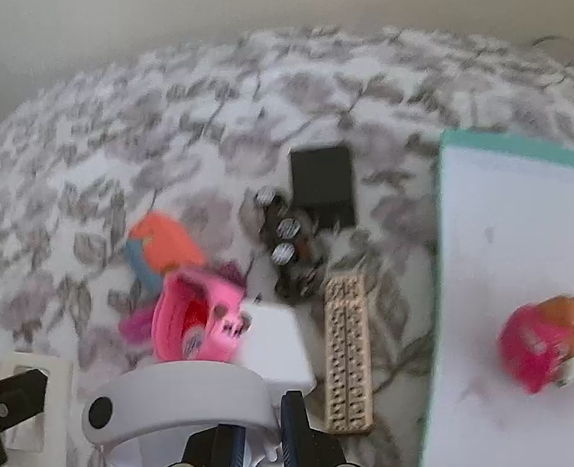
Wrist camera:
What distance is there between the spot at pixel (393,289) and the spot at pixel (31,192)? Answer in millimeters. around 410 mm
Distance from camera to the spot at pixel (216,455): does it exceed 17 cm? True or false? false
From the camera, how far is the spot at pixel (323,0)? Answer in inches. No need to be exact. around 19 in
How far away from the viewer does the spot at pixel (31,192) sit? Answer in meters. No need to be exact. around 0.38 m
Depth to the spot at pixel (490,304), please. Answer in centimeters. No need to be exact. around 18 cm
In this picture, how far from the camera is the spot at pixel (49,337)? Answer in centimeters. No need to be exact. around 23 cm
